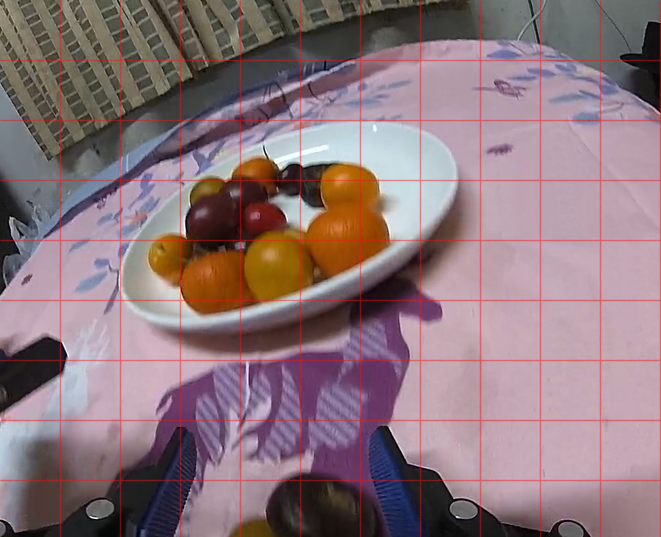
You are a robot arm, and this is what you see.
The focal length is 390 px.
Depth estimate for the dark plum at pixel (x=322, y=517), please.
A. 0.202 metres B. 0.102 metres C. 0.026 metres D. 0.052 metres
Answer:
B. 0.102 metres
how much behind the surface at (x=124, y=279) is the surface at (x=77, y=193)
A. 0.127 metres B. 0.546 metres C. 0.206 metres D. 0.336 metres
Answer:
D. 0.336 metres
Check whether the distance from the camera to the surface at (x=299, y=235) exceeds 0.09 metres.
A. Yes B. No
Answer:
A. Yes
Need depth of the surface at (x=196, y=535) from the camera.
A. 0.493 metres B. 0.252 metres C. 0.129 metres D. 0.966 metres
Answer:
C. 0.129 metres
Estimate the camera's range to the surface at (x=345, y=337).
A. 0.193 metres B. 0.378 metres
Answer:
A. 0.193 metres
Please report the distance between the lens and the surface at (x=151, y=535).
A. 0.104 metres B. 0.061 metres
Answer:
B. 0.061 metres
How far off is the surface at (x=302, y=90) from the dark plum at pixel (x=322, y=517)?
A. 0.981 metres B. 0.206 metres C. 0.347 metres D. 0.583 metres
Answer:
D. 0.583 metres
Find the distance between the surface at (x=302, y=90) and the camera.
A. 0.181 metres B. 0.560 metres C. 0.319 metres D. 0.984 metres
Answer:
B. 0.560 metres
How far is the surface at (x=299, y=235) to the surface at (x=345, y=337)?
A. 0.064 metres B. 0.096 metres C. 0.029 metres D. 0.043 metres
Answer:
A. 0.064 metres
